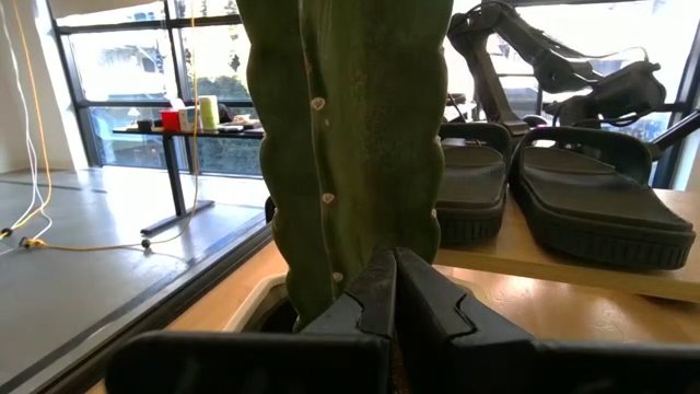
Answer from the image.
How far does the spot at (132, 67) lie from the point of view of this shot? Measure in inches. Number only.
156.3
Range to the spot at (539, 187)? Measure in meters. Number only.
0.232
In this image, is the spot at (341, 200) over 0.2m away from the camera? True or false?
false
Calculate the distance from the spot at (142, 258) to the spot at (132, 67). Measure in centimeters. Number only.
270.7
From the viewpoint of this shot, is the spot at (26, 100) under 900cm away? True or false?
true
